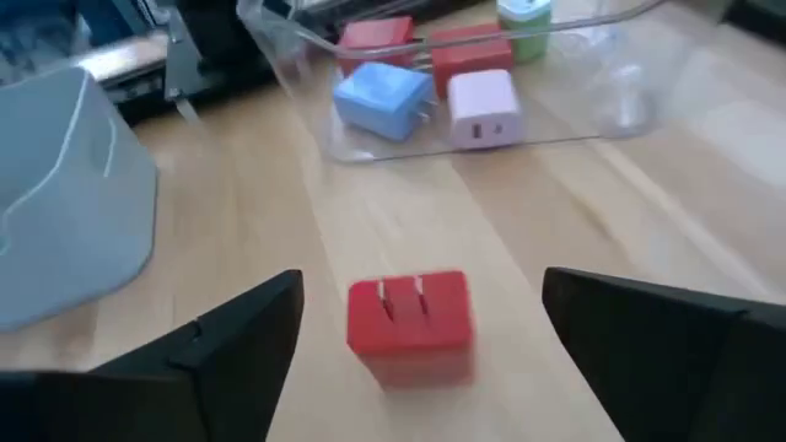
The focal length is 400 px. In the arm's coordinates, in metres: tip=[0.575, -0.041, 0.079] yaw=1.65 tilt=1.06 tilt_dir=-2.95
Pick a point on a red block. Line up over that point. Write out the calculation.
Red block: at (409, 316)
Spot straight below the gripper: (445, 343)
Gap right in the picture ≈ -0.011 m
Gap up in the picture ≈ 0.010 m
Picture right, in the arm's axes = (cos(yaw), sin(yaw)) = (cos(1.65), sin(1.65)) = (-0.079, 0.997)
Picture up, in the arm's axes = (-sin(yaw), cos(yaw)) = (-0.997, -0.079)
Move = gap right · picture right + gap up · picture up = -0.011 · (-0.079, 0.997) + 0.010 · (-0.997, -0.079) = (-0.009, -0.012) m
Target = tip + move = (0.575, -0.041) + (-0.009, -0.012) = (0.566, -0.053) m
Distance to move = √((-0.009)² + (-0.012)²) = 0.015 m
Lined up before the move (within 0.02 m)? 0.015 < 0.02, so yes
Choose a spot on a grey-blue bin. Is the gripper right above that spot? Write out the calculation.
Grey-blue bin: at (62, 195)
Spot straight below the gripper: (445, 343)
Gap right in the picture ≈ -0.181 m
Gap up in the picture ≈ 0.080 m
Picture right, in the arm's axes = (cos(yaw), sin(yaw)) = (cos(1.65), sin(1.65)) = (-0.079, 0.997)
Picture up, in the arm's axes = (-sin(yaw), cos(yaw)) = (-0.997, -0.079)
Move = gap right · picture right + gap up · picture up = -0.181 · (-0.079, 0.997) + 0.080 · (-0.997, -0.079) = (-0.065, -0.187) m
Target = tip + move = (0.575, -0.041) + (-0.065, -0.187) = (0.510, -0.228) m
Distance to move = √((-0.065)² + (-0.187)²) = 0.198 m
Lined up (within 0.02 m)? 0.198 ≥ 0.02, so no
